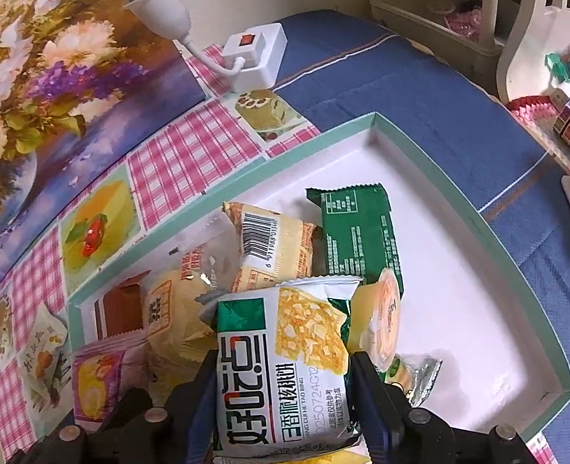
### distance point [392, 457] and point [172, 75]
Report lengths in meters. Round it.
about 0.36 meters

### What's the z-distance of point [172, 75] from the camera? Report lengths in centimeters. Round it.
about 29 centimeters

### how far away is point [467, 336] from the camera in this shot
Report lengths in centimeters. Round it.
about 15 centimeters

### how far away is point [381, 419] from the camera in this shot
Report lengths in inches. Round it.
about 3 inches

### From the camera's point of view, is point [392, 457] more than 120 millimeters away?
no

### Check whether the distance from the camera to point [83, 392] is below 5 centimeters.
no

